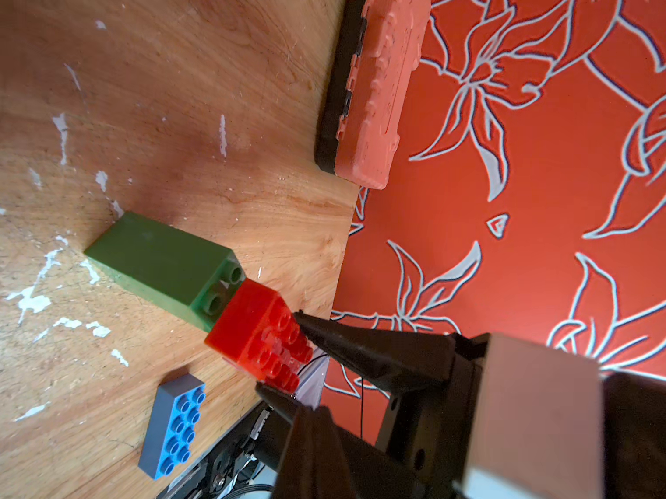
(1) Tell me how far into the scene the blue brick sits, measured from the camera.
Solution: 222 mm
(2) In this image, is the blue brick narrower than 20 mm?
Solution: no
